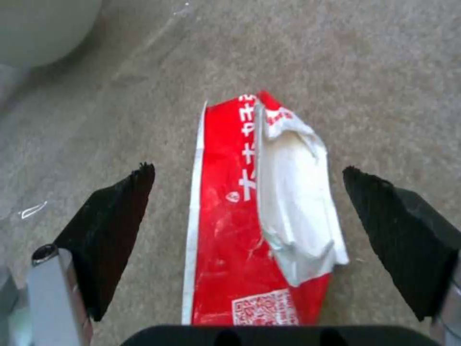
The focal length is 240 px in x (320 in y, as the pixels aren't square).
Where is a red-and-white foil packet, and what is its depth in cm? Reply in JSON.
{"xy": [258, 269], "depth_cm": 14.7}
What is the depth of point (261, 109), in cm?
16.0
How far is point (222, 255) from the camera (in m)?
0.156
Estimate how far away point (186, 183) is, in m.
0.207
